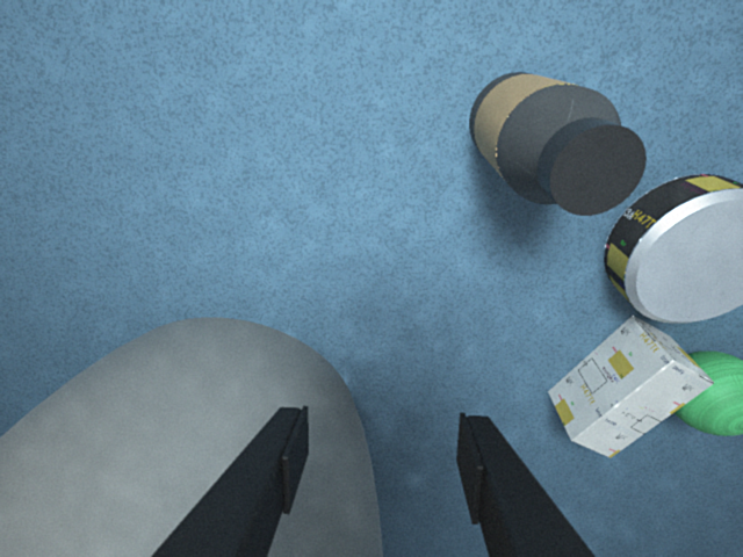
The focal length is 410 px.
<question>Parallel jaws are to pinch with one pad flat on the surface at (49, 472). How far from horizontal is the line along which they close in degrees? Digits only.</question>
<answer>1</answer>
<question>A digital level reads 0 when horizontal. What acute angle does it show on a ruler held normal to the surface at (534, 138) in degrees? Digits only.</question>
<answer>25</answer>
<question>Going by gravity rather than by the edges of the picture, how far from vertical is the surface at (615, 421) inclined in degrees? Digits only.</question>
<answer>90</answer>
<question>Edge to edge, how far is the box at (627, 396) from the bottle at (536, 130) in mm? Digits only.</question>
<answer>145</answer>
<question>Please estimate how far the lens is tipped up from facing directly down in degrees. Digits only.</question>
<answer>31</answer>
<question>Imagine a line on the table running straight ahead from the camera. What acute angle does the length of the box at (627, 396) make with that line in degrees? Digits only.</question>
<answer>27</answer>
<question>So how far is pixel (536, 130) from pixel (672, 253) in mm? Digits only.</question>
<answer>135</answer>
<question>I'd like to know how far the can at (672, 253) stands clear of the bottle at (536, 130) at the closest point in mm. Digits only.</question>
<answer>67</answer>
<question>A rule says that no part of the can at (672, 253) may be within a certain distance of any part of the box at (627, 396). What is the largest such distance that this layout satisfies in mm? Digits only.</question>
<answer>16</answer>
